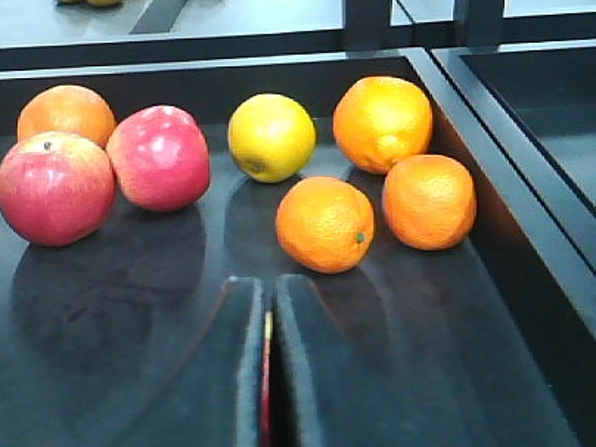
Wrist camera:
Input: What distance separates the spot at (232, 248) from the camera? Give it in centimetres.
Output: 61.2
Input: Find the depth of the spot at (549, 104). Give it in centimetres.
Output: 82.6
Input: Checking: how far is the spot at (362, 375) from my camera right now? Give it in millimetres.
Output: 92
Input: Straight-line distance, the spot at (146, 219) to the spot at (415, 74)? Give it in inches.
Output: 12.4
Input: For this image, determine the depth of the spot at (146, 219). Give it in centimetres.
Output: 65.1
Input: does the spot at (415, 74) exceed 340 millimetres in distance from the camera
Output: yes
